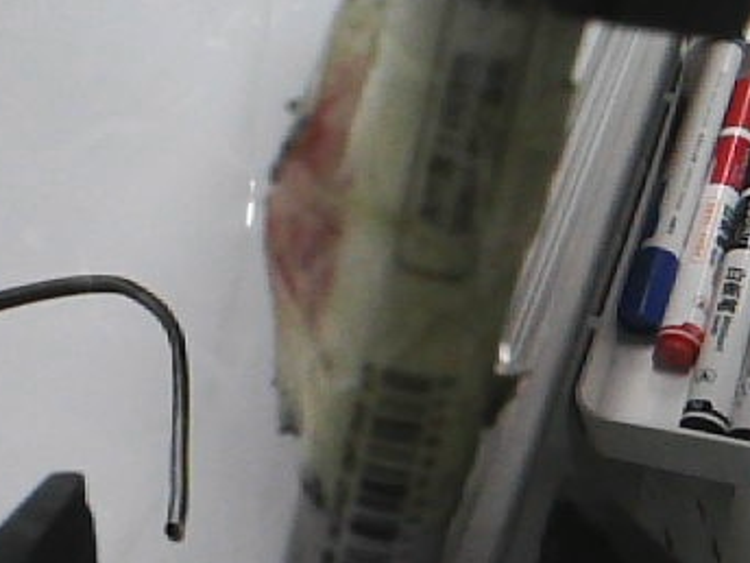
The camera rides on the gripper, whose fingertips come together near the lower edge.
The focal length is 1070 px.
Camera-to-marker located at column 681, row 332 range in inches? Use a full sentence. The marker located at column 681, row 332 sits about 15.4 inches away.
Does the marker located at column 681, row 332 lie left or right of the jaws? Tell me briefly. Confirmed: right.
